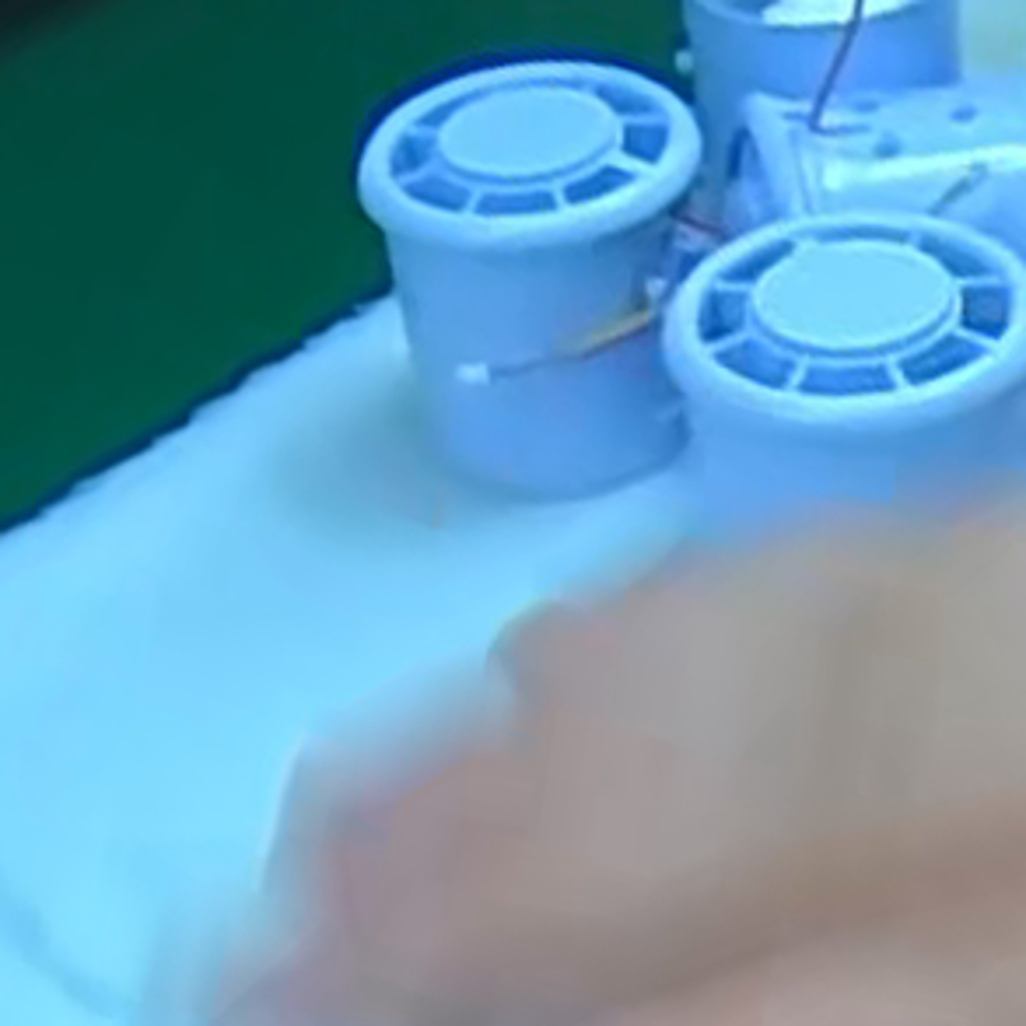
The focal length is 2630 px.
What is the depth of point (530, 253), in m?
0.426
